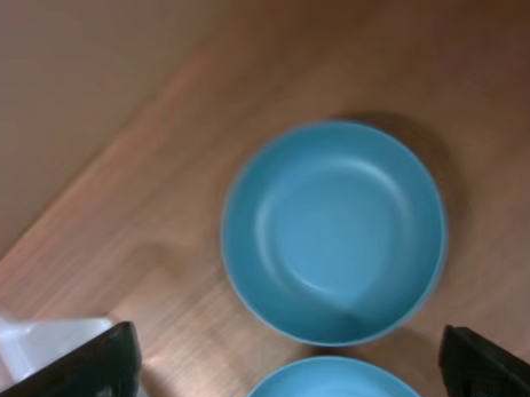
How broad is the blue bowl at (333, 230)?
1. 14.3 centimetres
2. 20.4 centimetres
2.
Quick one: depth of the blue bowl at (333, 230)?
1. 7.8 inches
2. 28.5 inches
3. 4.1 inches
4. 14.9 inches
4.
